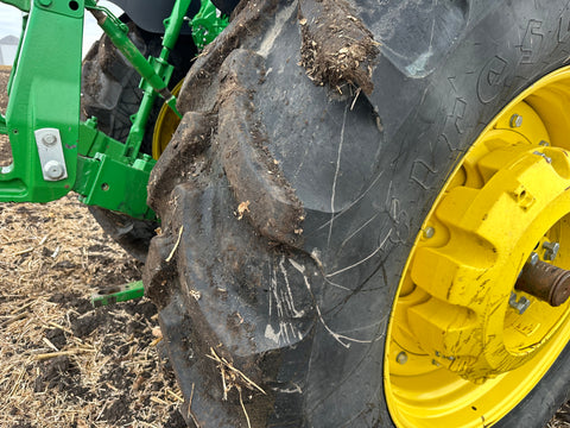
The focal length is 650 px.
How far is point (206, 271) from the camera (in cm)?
169.8
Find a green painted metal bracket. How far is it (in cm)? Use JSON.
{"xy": [112, 175], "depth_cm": 220.0}
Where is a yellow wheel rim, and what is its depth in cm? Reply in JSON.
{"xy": [165, 126], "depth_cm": 292.8}
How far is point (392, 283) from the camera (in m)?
1.743
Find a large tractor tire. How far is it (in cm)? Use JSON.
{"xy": [118, 111], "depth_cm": 287.5}
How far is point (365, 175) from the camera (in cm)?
162.8
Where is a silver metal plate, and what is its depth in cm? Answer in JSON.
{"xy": [51, 153], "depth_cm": 194.9}
